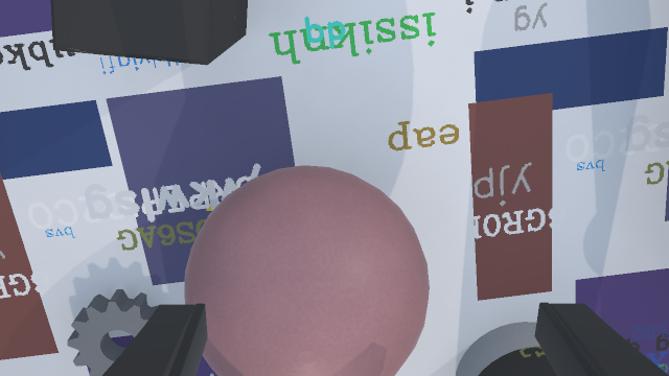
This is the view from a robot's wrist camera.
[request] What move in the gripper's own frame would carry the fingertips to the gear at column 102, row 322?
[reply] 8.2 cm to the left, 4.6 cm down and 7.3 cm forward in the gripper frame.
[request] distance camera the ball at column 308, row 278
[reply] It's roughly 13.3 cm from the lens.
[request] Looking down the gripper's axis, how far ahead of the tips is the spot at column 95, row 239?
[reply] The spot at column 95, row 239 is 8.2 cm ahead.
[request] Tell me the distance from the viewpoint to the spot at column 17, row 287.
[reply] Close to 20.0 cm.
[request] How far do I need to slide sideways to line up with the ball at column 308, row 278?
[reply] That's 1.3 cm to the left.
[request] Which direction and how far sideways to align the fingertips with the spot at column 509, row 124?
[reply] Looks like 5.0 cm to the right.
